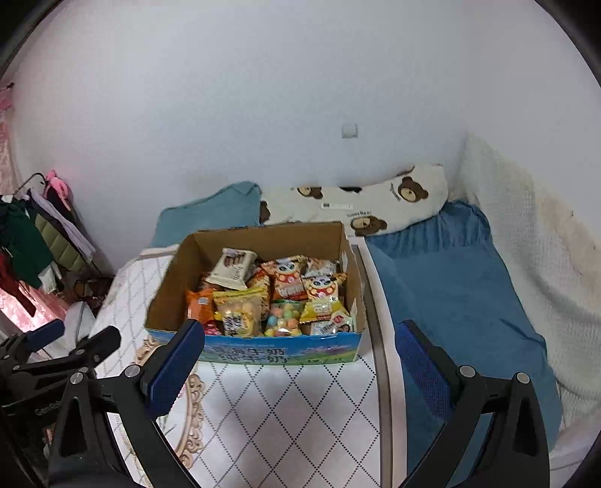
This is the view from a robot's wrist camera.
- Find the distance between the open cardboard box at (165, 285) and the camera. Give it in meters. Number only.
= 0.379
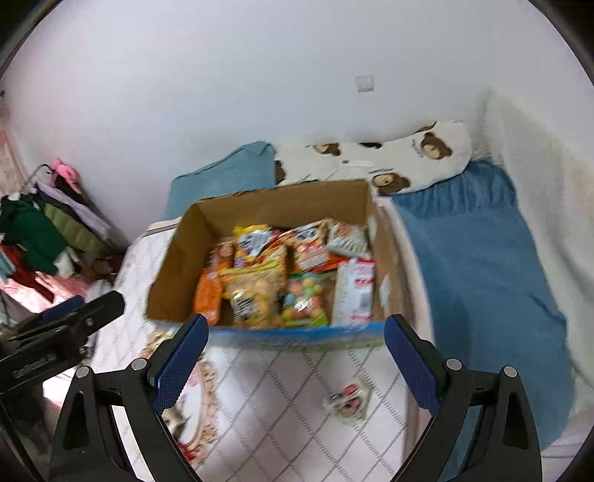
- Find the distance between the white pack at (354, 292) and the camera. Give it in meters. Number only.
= 0.344
